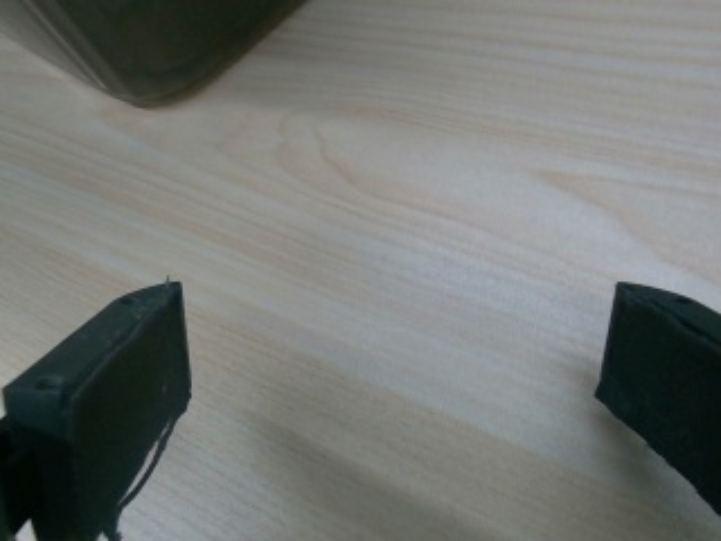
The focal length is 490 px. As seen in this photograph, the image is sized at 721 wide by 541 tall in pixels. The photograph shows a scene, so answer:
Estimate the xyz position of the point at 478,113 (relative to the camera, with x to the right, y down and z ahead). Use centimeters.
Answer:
(3.5, -4.7, 14.7)

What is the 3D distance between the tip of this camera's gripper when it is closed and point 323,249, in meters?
0.03

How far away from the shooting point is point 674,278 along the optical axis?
0.11 meters

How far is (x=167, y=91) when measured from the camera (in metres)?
0.17

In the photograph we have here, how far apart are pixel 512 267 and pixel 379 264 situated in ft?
0.11

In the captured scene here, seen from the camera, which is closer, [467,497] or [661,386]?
[661,386]

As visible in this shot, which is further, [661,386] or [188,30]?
[188,30]

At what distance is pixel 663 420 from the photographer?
7.6cm

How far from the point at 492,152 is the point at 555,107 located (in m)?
0.02

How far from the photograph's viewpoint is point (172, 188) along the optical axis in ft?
0.51

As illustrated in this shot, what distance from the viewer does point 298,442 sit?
0.357 ft

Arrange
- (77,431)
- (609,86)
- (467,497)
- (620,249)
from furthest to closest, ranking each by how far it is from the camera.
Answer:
(609,86), (620,249), (467,497), (77,431)

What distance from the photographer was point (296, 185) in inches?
5.75

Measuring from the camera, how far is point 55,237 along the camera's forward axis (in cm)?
15.3

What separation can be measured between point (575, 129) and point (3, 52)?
0.24 metres

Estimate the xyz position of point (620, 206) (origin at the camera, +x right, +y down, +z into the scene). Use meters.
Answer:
(0.066, -0.016, 0.124)

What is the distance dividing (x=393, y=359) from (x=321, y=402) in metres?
0.02

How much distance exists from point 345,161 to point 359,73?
39 mm

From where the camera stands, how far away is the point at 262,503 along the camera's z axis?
0.10 metres

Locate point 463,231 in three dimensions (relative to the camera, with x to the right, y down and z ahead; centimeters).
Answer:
(2.7, -1.0, 12.8)

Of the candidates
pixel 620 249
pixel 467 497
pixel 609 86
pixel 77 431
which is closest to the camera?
pixel 77 431

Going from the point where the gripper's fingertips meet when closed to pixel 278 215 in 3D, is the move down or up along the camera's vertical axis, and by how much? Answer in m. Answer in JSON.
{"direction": "up", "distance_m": 0.022}

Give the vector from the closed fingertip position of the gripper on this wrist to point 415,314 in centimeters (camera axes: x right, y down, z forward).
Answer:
(0.6, 0.4, 0.7)

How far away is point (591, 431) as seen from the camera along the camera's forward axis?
0.10 meters

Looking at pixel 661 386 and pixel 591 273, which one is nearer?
pixel 661 386

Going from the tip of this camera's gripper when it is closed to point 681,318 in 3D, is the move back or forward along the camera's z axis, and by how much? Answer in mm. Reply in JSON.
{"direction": "back", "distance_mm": 40}

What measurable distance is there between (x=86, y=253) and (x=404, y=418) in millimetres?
108
